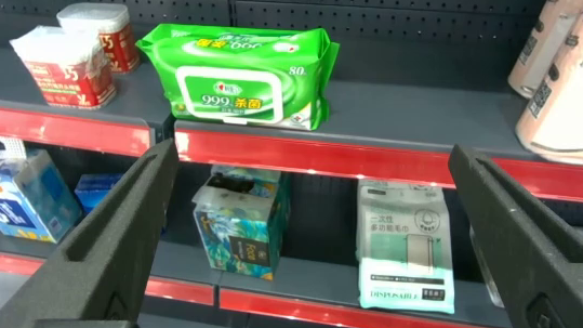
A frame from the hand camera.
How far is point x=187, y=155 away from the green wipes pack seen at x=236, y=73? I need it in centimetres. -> about 12.4 cm
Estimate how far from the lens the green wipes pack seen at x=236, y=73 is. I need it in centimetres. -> about 36.2 cm
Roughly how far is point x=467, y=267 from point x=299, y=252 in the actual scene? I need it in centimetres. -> about 35.5 cm
